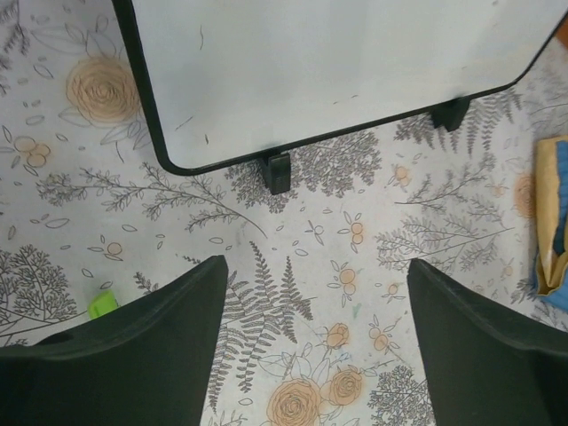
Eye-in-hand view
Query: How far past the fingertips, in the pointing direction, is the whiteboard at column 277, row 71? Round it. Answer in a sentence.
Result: Only counting the approach direction, the whiteboard is forward of the fingertip plane by 10 centimeters.
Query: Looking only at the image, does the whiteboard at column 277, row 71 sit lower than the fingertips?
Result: No.
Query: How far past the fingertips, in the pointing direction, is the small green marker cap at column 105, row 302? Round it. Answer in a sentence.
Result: Only counting the approach direction, the small green marker cap at column 105, row 302 is forward of the fingertip plane by 2 centimeters.
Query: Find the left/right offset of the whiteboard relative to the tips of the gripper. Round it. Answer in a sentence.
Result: The off-center distance of the whiteboard from the gripper centerline is 2 centimeters to the left.
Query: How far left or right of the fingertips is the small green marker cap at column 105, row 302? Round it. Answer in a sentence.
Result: I need to move sideways to line up with the small green marker cap at column 105, row 302, and the move is 12 centimeters to the left.
